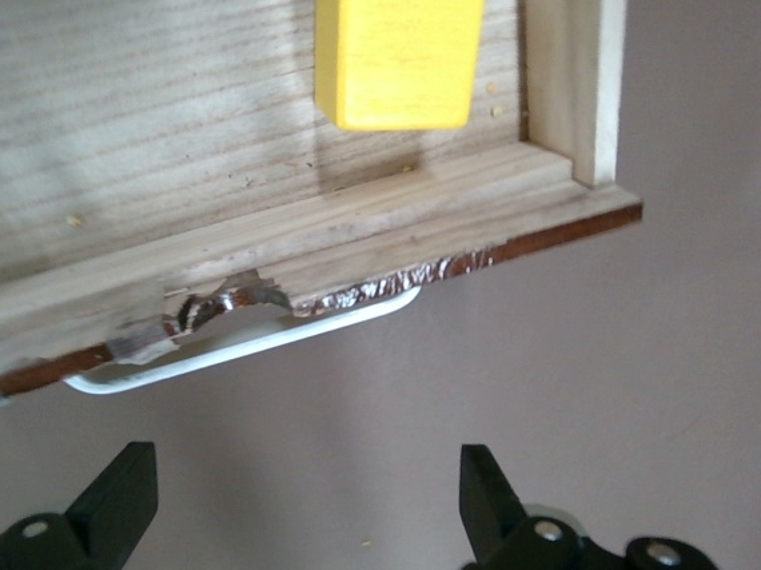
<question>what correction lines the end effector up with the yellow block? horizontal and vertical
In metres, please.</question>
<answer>right 0.030, up 0.139</answer>
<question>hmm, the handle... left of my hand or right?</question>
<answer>left</answer>
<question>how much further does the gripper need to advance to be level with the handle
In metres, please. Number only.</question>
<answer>0.077</answer>
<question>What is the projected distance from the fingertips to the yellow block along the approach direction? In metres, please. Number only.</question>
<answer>0.019</answer>
